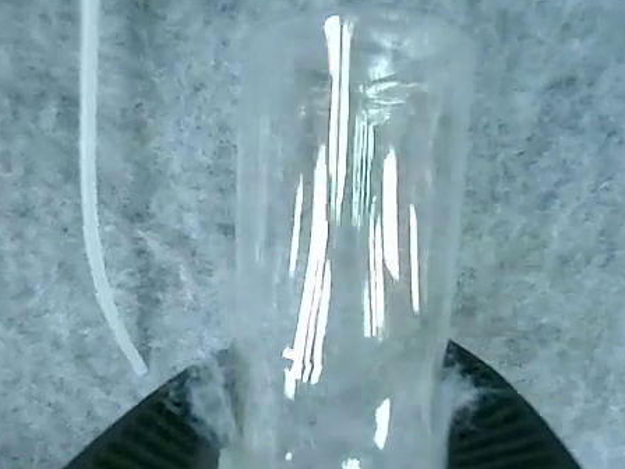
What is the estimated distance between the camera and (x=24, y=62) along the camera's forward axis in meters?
0.128

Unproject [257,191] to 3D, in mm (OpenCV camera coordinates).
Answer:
(-12, -9, 134)

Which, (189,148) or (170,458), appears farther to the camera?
(189,148)

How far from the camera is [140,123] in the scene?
0.441 feet

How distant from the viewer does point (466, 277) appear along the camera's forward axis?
15.6cm

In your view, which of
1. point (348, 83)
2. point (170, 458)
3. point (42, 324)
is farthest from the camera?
point (42, 324)

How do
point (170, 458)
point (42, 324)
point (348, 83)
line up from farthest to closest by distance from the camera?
point (42, 324) > point (348, 83) > point (170, 458)

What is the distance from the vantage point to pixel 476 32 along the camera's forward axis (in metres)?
0.133

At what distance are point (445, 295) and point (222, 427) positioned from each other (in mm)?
66

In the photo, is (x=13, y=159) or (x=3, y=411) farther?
(x=3, y=411)

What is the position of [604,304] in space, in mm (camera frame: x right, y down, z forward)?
(75, 18, 163)

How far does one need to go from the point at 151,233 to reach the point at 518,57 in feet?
0.290

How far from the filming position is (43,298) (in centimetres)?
14.9

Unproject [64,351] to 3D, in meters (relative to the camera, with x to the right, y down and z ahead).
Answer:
(-0.062, 0.029, 0.155)

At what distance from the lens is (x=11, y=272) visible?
14.5 cm

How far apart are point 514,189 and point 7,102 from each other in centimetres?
11.2

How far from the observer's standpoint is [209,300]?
0.153m

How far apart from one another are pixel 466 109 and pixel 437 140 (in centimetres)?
1.2

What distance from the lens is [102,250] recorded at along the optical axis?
0.476 feet

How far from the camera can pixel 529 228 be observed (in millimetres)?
152

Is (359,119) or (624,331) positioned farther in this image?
(624,331)

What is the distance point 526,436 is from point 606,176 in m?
0.076
